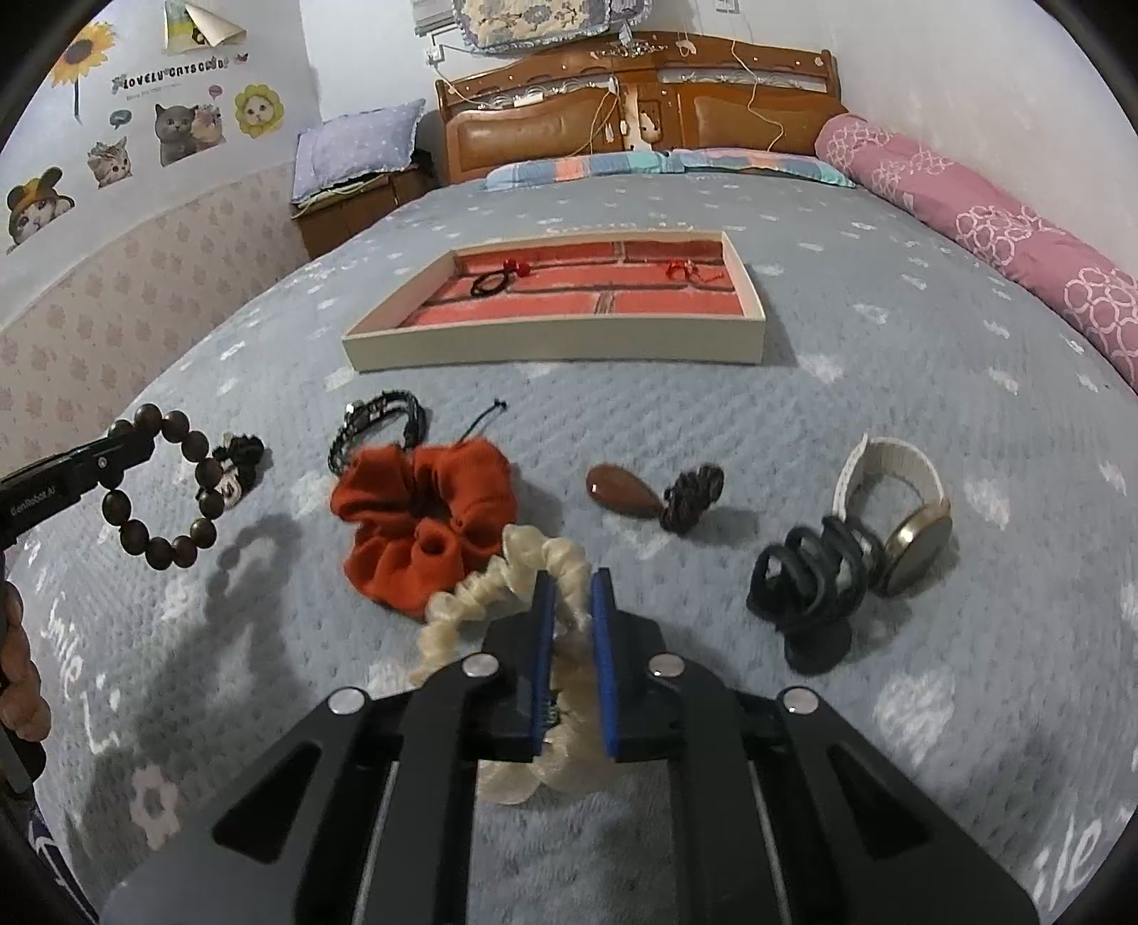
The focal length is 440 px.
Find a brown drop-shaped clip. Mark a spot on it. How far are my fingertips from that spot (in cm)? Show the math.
Where the fingertips would meet: pixel (574, 588), depth ≈ 12.9 cm
Brown drop-shaped clip: pixel (622, 490), depth ≈ 20.1 cm
Ahead = object depth − fingertip depth = 20.1 − 12.9 = 7.2 cm
Right of the fingertips ≈ 2.3 cm
Down from the fingertips ≈ -2.6 cm
Straight-line distance = √(ahead² + right² + down²) = √(7.2² + 2.3² + (-2.6)²) = 8.0 cm
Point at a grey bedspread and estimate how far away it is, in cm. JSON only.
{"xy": [853, 371], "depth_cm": 25.6}
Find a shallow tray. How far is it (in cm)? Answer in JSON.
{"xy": [555, 349], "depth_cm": 30.0}
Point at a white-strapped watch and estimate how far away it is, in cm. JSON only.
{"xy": [904, 505], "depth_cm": 17.2}
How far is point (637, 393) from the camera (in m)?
0.264
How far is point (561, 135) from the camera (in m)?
1.427
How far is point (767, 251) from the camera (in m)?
0.468
